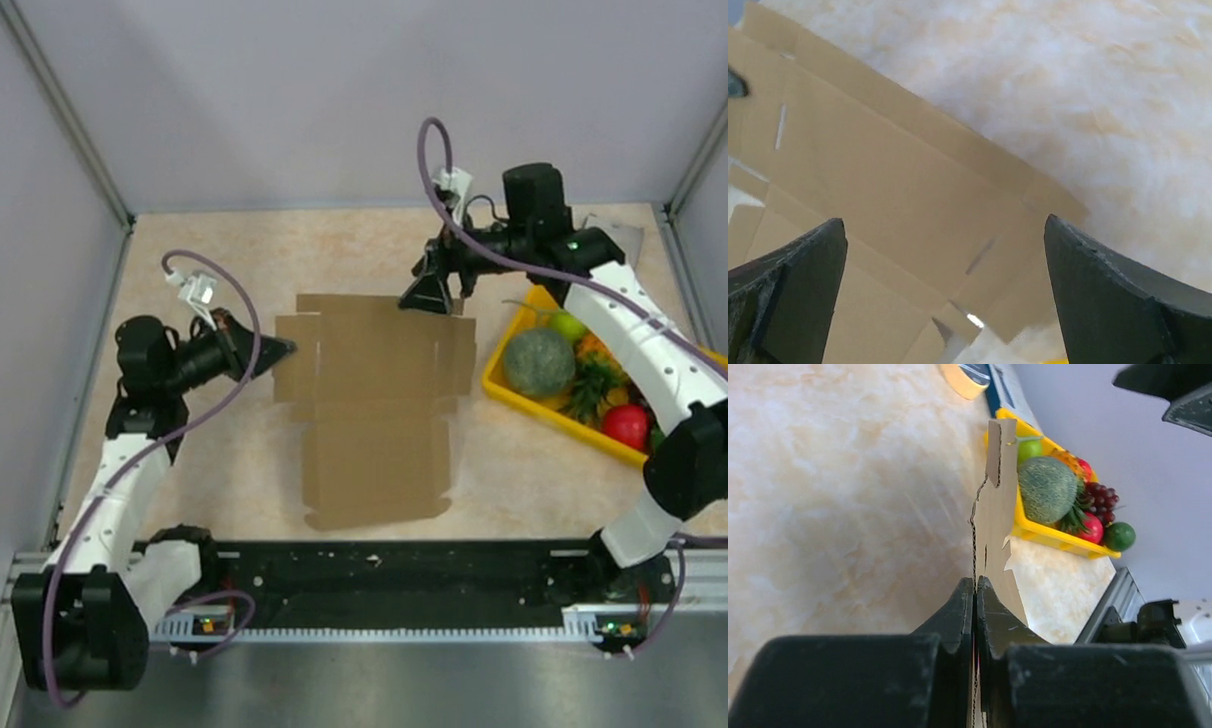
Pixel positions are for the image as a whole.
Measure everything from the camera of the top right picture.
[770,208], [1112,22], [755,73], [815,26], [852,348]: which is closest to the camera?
[755,73]

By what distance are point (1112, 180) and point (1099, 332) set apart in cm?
32.6

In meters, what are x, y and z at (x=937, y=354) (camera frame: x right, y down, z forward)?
(-0.030, 0.164, 0.372)

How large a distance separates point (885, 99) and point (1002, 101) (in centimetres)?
21.5

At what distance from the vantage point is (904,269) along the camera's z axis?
0.342 metres

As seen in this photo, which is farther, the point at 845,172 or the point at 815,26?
the point at 815,26

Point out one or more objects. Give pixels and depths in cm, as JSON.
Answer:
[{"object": "sheet", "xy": [866, 190], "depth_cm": 31.3}]

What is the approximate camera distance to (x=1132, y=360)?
0.081 meters

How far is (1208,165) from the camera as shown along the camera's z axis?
0.379 m

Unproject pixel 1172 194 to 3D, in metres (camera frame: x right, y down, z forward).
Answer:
(0.195, 0.012, 0.382)

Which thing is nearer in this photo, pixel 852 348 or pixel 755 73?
pixel 755 73

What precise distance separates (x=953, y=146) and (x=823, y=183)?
0.410 feet

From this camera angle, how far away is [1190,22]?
419mm

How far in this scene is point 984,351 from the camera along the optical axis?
1.297 ft

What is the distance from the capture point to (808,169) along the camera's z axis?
322mm

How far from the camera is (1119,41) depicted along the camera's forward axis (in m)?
0.436

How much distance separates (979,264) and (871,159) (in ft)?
0.392

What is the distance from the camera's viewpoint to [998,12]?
19.39 inches
